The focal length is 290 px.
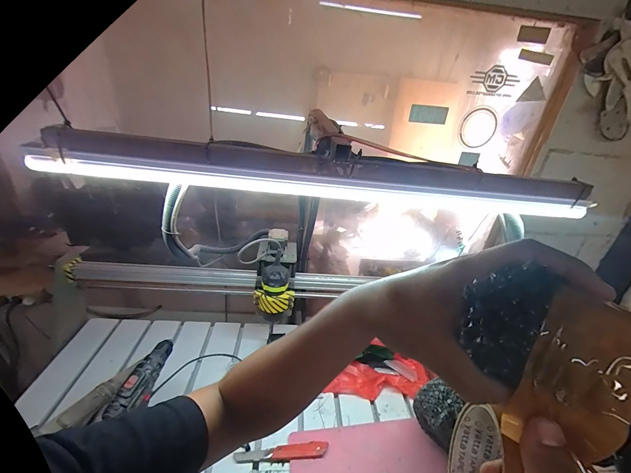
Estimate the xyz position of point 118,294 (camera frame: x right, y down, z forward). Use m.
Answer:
(-0.757, 0.221, 1.112)

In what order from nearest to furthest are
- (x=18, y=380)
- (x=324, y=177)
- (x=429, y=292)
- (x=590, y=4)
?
(x=429, y=292)
(x=324, y=177)
(x=590, y=4)
(x=18, y=380)

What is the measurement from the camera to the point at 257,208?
1249mm

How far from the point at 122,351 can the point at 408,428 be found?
873mm

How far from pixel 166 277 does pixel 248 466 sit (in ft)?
1.909

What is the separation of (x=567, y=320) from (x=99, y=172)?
539 millimetres

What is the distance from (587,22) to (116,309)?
182.4 centimetres

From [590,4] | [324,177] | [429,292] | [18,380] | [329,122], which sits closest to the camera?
[429,292]

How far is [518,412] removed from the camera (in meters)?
0.180

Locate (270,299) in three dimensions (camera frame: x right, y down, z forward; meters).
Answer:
(-0.127, 0.176, 0.809)

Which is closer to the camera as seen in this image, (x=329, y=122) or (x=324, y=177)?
(x=324, y=177)

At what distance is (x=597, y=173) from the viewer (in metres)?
1.050

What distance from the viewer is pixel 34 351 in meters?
1.175

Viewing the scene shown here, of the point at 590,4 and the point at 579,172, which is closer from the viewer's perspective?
the point at 590,4

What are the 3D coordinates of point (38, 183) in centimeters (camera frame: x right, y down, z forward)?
(-151.2, -29.0, 157.6)

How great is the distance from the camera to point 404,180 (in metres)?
0.466

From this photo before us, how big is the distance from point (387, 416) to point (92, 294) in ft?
3.714

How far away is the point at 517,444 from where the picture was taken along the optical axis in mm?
176

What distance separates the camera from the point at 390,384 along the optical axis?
2.780ft

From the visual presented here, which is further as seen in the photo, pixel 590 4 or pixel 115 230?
pixel 115 230

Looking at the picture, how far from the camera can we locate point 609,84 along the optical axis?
86.1 centimetres

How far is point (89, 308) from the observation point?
1123 mm

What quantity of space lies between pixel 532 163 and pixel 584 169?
7.39 inches
